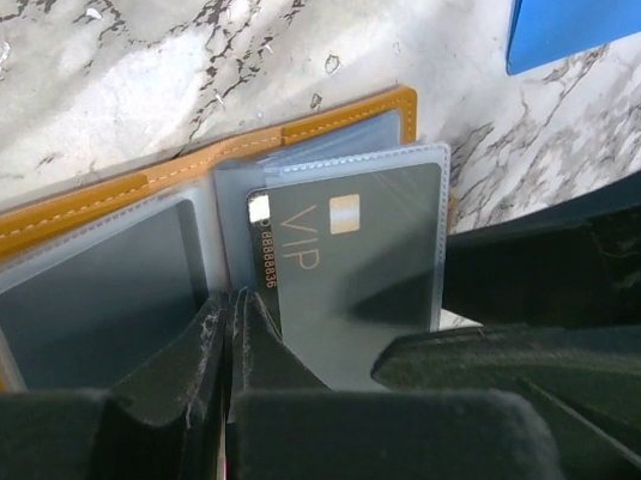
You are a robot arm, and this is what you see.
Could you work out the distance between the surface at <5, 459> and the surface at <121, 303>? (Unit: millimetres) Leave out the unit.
98
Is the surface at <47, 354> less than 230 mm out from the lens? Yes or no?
Yes.
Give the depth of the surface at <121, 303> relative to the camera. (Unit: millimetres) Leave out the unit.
123
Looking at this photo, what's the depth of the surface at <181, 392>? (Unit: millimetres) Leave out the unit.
76
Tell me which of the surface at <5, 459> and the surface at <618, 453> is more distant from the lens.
surface at <618, 453>
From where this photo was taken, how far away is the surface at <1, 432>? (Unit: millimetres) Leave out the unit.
30
